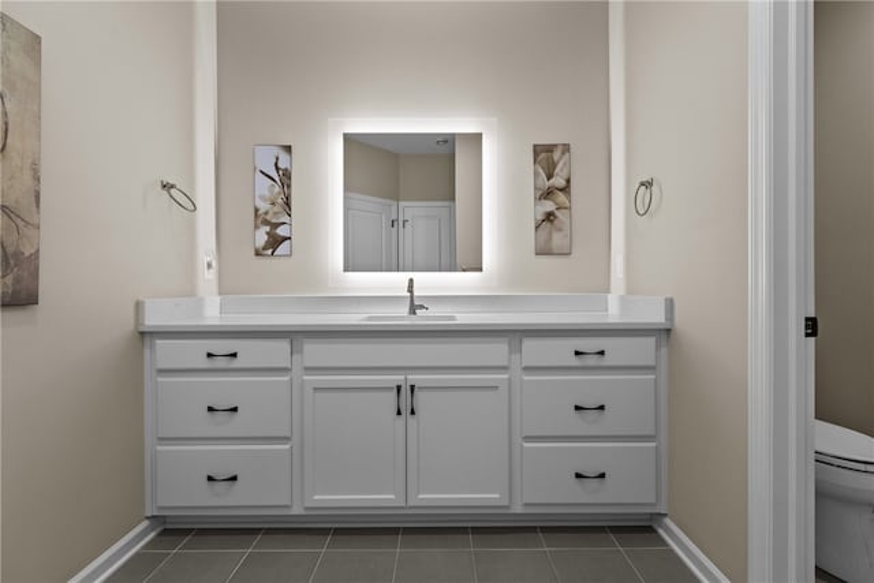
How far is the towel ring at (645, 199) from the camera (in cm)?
214.8
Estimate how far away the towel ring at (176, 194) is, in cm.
217.8
